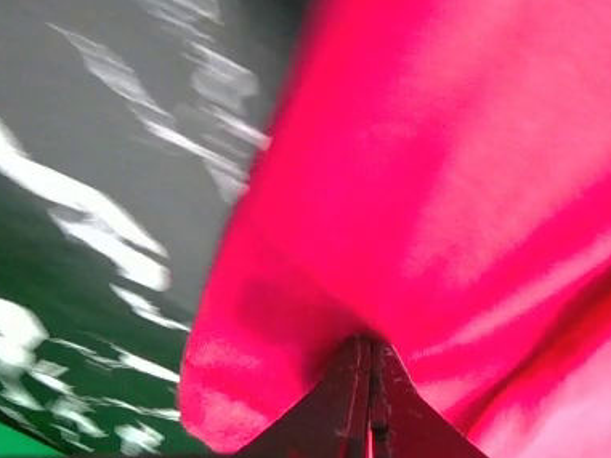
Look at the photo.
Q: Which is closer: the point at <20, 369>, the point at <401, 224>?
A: The point at <401, 224>
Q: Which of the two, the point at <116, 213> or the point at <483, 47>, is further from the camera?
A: The point at <116, 213>
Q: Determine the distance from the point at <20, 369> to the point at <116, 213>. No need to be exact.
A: 7 centimetres
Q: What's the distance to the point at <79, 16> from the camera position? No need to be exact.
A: 10 centimetres
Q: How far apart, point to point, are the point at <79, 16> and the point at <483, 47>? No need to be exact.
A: 6 centimetres
